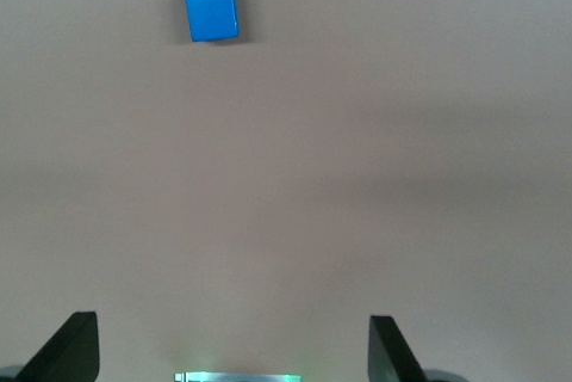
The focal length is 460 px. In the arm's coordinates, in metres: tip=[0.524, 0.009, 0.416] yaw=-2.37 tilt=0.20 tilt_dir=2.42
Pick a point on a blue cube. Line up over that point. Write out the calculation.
Blue cube: pixel (211, 10)
Going straight down, the gripper lands at: (250, 100)
Error right in the picture ≈ -0.038 m
Error up in the picture ≈ 0.106 m
Picture right, in the arm's axes = (cos(yaw), sin(yaw)) = (cos(-2.37), sin(-2.37)) = (-0.717, -0.697)
Picture up, in the arm's axes = (-sin(yaw), cos(yaw)) = (0.697, -0.717)
Move = error right · picture right + error up · picture up = -0.038 · (-0.717, -0.697) + 0.106 · (0.697, -0.717) = (0.101, -0.050) m
Target = tip + move = (0.524, 0.009) + (0.101, -0.050) = (0.625, -0.041) m
Distance to move = √(0.101² + (-0.050)²) = 0.113 m
Already lined up (within 0.02 m)? 0.113 ≥ 0.02, so no
